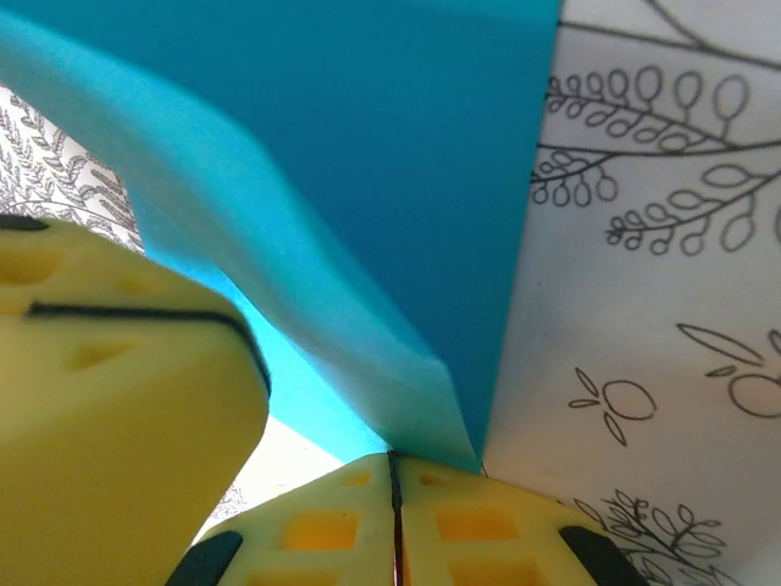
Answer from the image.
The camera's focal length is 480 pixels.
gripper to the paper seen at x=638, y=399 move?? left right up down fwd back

right: 1.1 inches, up: 1.5 inches and back: 1.0 inches

